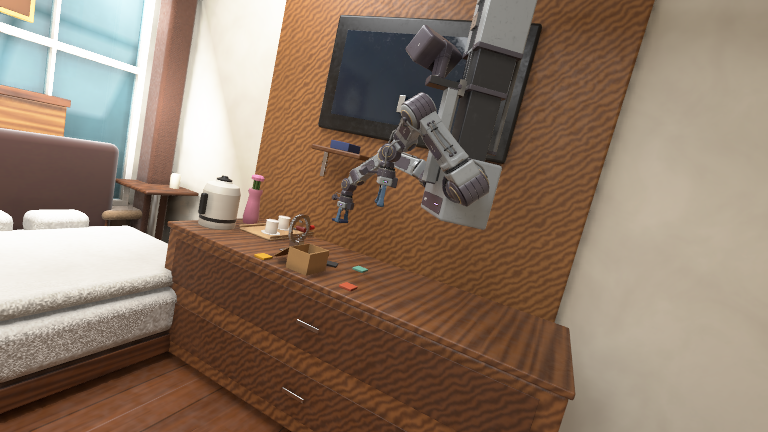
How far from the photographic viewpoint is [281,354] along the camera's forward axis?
166.1cm

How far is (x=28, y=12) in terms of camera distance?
7.141ft

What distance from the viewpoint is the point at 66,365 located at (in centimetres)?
157.6

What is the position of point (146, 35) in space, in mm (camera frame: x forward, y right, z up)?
(2798, -1819, 1383)

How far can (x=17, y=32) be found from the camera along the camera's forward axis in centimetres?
218.1

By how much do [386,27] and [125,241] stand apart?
206.6 cm

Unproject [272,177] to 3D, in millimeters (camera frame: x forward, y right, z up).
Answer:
(2664, -813, 281)

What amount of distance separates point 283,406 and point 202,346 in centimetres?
56.0

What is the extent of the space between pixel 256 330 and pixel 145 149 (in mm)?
2092

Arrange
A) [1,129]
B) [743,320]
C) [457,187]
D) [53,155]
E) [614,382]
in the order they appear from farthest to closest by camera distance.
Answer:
[53,155] > [1,129] > [614,382] > [743,320] > [457,187]

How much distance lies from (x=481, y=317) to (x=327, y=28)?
80.56 inches

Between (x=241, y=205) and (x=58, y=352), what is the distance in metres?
1.518

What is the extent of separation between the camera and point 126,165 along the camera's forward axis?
2921mm

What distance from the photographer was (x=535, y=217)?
190.9 cm

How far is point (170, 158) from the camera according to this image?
3.045m

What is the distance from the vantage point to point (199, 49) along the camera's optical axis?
3029 millimetres

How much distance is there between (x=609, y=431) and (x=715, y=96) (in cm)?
166.2

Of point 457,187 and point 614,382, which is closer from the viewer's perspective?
point 457,187

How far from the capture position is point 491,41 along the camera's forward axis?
113.8 cm

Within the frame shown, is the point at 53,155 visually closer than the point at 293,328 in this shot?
No

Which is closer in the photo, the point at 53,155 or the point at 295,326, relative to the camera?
the point at 295,326

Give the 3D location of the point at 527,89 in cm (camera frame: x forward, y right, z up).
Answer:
(190.9, 75.0, 66.1)

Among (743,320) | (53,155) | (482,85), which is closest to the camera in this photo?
(482,85)
